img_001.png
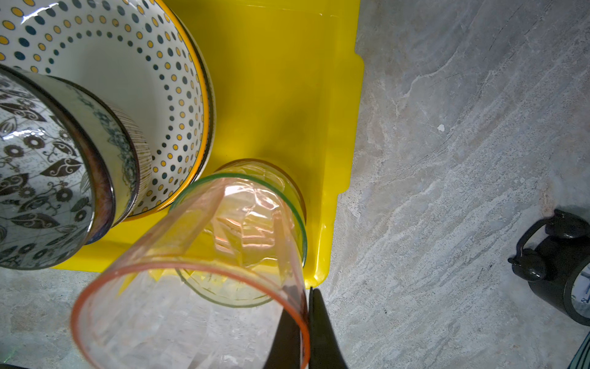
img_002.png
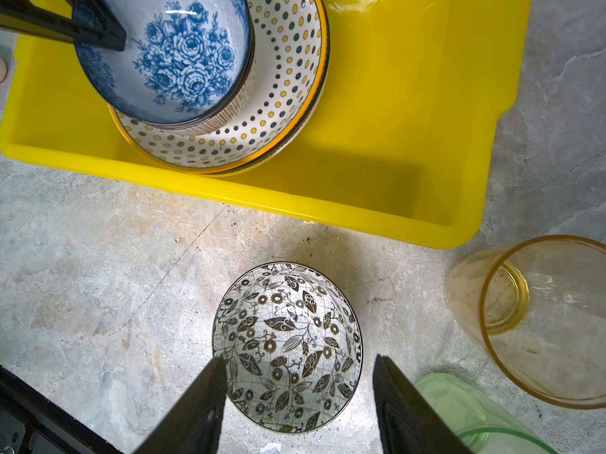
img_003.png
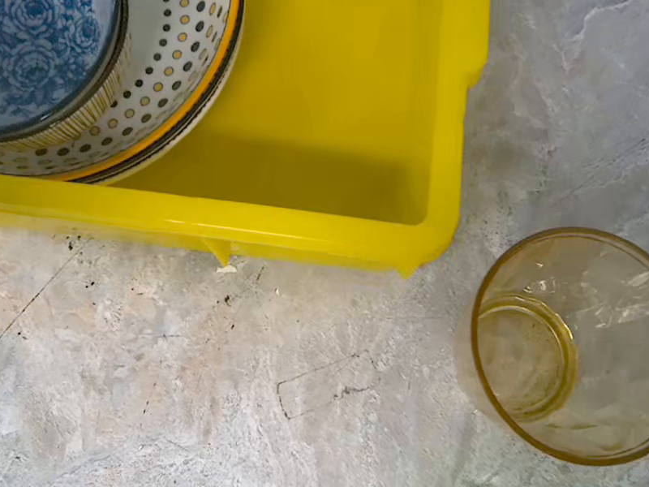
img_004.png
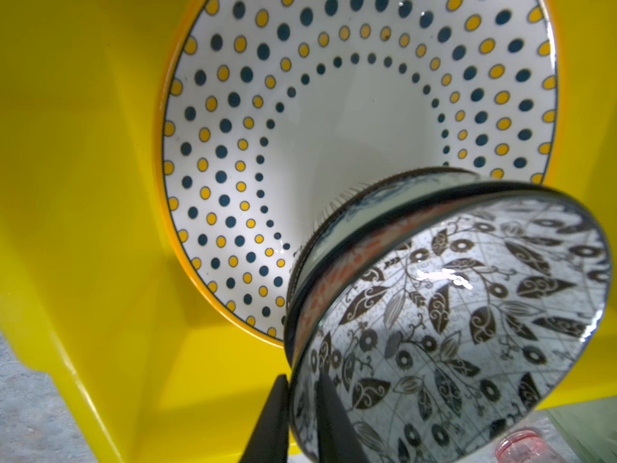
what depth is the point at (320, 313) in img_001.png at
7.6 centimetres
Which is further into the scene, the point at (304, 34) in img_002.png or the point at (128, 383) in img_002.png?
The point at (128, 383) in img_002.png
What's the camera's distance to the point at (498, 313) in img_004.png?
12.5 centimetres
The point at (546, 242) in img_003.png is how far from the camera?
22.7 centimetres
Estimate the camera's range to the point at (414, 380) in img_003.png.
29.7 centimetres
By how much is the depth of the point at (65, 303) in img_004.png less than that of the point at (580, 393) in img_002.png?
3.8 centimetres
